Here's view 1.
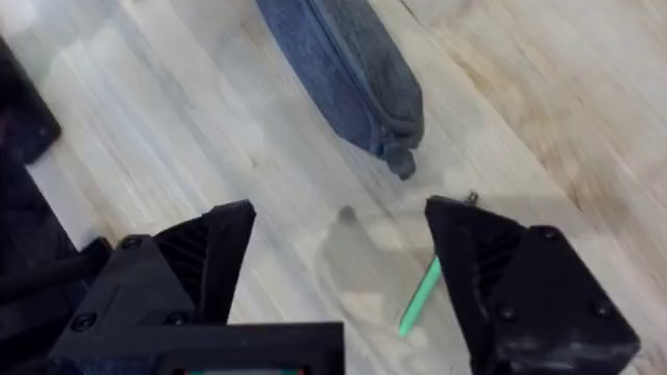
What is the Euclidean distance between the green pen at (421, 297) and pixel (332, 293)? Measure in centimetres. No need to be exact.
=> A string stretched from the green pen at (421, 297) to pixel (332, 293) would measure 9 cm.
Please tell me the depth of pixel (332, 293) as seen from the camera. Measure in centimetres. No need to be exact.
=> Pixel (332, 293) is at a depth of 37 cm.
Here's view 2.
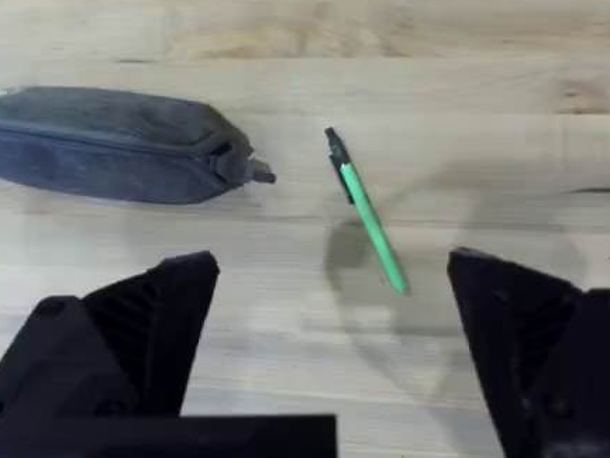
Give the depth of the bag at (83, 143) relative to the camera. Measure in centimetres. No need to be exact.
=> The image puts the bag at (83, 143) at a depth of 38 cm.
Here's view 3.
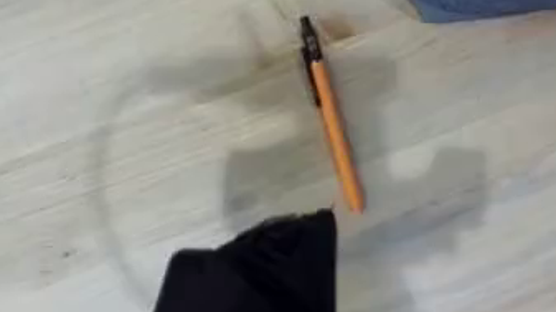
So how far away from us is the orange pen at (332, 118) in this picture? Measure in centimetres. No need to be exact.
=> From the viewpoint of this photo, the orange pen at (332, 118) is 44 cm away.
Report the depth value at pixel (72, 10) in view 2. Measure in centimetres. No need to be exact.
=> In camera coordinates, pixel (72, 10) in view 2 has a depth of 46 cm.
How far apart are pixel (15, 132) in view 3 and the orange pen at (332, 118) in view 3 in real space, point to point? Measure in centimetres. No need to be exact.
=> Taking depth into account, pixel (15, 132) in view 3 and the orange pen at (332, 118) in view 3 are 22 cm apart.
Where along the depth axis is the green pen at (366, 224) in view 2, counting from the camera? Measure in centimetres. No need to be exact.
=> Seen from the camera, the green pen at (366, 224) in view 2 lies at a depth of 41 cm.
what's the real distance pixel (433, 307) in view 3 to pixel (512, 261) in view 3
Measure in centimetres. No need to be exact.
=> The straight-line distance between pixel (433, 307) in view 3 and pixel (512, 261) in view 3 is 7 cm.
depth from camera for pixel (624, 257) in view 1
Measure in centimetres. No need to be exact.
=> Pixel (624, 257) in view 1 sits 32 cm from the camera.
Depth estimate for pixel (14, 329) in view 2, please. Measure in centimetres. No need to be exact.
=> From where the picture was taken, pixel (14, 329) in view 2 is about 48 cm away.
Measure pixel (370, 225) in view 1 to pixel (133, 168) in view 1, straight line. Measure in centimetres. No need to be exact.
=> Taking depth into account, pixel (370, 225) in view 1 and pixel (133, 168) in view 1 are 27 cm apart.
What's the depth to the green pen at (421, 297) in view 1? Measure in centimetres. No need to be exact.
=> Looking through the camera, the green pen at (421, 297) in view 1 is about 35 cm away.
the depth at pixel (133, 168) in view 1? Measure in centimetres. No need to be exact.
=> The distance between the lens and pixel (133, 168) in view 1 is 42 cm.
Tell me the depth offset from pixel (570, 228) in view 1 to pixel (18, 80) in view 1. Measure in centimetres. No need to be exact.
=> From the viewpoint, pixel (18, 80) in view 1 is farther than pixel (570, 228) in view 1 by approximately 12 cm.
